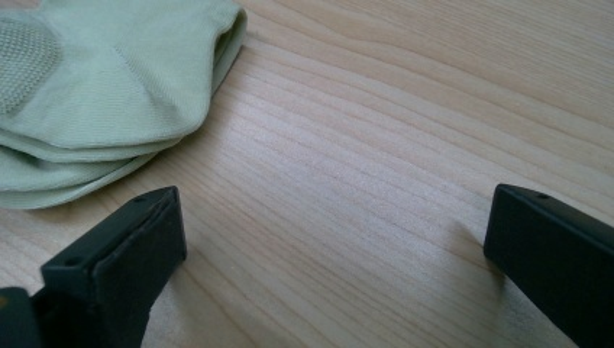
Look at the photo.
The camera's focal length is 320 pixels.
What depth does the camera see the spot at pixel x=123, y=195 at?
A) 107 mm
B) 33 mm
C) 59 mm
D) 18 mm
A

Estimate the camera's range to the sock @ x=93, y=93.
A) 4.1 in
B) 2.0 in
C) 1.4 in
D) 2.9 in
A

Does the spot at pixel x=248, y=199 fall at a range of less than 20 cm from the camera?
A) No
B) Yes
B

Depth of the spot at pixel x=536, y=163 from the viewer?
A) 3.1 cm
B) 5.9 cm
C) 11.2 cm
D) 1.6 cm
C

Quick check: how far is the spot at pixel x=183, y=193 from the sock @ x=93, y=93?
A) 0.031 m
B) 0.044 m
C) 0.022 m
B

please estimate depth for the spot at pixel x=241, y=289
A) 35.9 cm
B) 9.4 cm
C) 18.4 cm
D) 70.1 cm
B

